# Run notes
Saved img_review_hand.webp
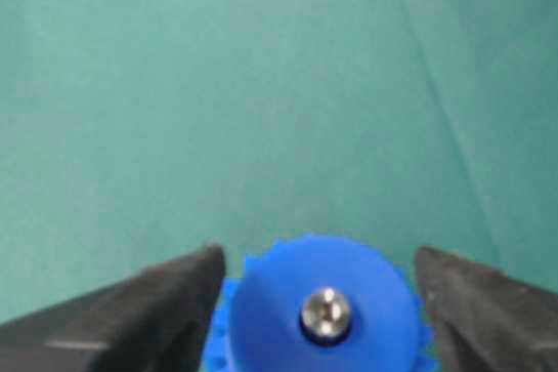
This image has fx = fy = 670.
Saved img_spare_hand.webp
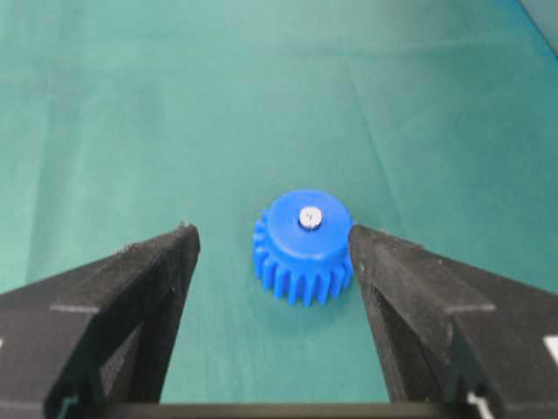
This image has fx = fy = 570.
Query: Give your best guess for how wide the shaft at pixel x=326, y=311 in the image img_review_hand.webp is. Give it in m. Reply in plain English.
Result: 0.014 m or so.
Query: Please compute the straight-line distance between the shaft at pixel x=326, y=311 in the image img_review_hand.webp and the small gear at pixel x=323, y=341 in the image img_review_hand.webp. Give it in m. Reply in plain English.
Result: I'd say 0.007 m.
